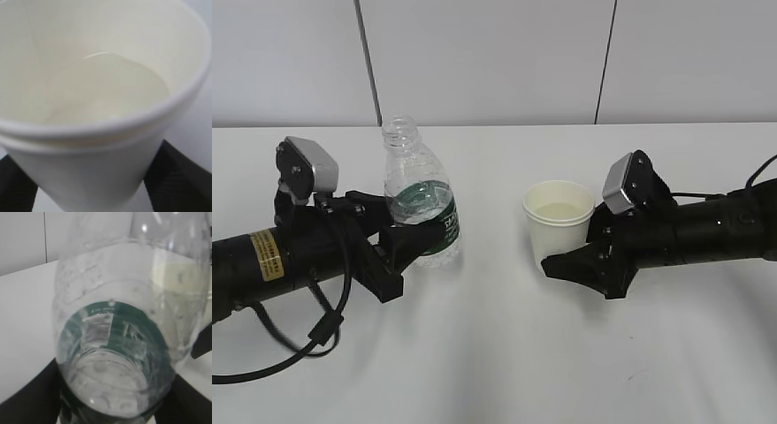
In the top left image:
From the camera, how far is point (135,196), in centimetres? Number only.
16.3
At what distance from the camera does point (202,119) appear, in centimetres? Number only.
19.9
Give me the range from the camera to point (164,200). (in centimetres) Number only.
9.6
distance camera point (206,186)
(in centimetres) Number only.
7.3
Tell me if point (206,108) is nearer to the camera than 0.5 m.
Yep.
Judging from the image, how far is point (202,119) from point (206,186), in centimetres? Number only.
13.8
